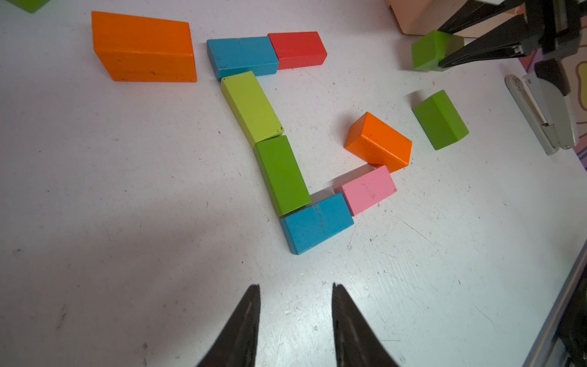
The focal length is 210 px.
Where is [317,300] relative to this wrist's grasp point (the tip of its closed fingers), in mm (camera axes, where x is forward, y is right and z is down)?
(73, 19, 42)

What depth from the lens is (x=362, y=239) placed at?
0.197 meters

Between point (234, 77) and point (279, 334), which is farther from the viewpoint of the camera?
point (234, 77)

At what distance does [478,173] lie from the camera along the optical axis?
28.5cm

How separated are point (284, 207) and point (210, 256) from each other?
64 mm

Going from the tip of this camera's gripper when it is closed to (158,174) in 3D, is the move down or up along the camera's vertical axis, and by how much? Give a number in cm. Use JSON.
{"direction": "up", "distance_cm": 5.5}

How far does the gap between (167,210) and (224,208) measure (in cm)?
3.9

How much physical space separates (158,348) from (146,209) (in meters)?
0.083

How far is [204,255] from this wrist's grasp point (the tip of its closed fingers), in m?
0.085

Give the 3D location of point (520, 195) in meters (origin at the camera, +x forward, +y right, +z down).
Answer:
(0.307, 0.340, 0.022)

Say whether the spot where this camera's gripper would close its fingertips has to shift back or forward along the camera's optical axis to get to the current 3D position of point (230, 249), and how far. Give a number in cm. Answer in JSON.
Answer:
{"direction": "forward", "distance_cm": 6.1}

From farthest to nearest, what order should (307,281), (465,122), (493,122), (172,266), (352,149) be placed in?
(493,122), (465,122), (352,149), (307,281), (172,266)

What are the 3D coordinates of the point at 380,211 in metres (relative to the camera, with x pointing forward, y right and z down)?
(0.212, 0.089, 0.030)

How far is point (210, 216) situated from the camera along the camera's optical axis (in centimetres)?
15.7

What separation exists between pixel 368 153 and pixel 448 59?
0.163 meters

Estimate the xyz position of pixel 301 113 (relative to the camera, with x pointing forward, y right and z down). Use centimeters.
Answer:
(20.9, 0.7, -6.3)

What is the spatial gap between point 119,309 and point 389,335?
20.7 cm

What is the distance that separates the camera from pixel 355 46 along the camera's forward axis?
264 mm

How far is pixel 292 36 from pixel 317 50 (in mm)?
29

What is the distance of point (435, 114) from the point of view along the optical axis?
9.78 inches

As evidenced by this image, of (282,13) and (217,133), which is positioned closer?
(217,133)

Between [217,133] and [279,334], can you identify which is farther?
[217,133]

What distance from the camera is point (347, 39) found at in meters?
0.262

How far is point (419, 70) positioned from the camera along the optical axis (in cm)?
29.8

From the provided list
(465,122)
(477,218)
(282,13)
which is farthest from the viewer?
(465,122)

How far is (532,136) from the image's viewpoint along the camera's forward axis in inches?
14.43

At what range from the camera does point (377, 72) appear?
26.5 centimetres
